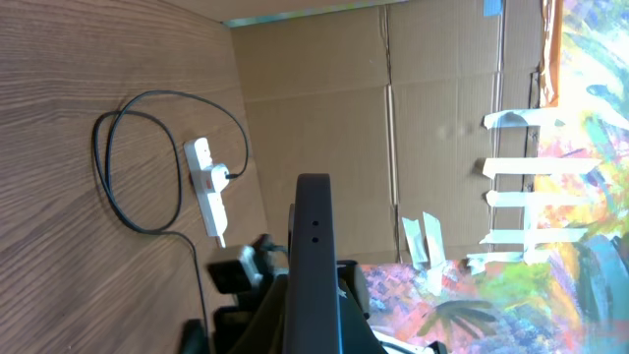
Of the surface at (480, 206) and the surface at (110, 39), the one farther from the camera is the surface at (480, 206).
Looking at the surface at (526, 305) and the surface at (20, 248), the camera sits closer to the surface at (20, 248).
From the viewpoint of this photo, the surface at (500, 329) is 1.19 metres away.
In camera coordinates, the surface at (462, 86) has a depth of 0.91 metres.
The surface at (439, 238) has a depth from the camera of 1.08 metres.
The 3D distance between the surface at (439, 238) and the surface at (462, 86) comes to 0.50 metres.
